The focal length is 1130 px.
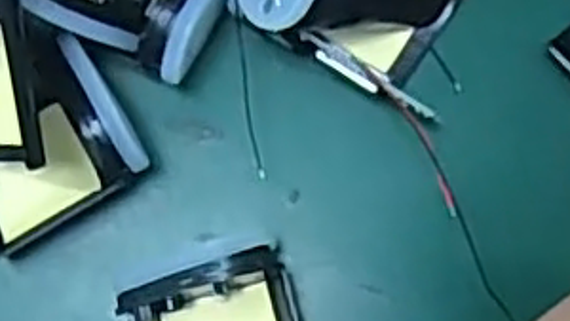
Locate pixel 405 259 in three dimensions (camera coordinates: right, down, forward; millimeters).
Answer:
(28, 23, 262)

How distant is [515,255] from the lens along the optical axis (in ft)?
0.869

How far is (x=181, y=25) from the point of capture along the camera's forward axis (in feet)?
0.795

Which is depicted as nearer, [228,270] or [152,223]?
[228,270]

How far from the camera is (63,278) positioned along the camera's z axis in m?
0.256

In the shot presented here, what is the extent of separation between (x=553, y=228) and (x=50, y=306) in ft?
0.386

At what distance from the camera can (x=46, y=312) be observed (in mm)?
254

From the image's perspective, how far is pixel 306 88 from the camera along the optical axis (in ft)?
0.860

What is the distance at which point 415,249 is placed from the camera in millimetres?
262

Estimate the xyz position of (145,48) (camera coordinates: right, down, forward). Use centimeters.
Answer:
(-3.0, -2.4, 24.3)

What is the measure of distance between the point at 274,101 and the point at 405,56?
0.102 ft

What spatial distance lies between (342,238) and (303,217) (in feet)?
0.034

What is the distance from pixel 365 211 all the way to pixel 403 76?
0.105 ft

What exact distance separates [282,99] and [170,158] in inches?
1.15

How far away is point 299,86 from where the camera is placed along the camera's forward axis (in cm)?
26.2

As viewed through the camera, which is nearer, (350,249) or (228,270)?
(228,270)

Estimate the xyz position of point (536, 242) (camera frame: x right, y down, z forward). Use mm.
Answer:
(58, 19, 265)

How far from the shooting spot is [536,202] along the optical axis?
0.265 m

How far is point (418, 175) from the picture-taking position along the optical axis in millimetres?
264
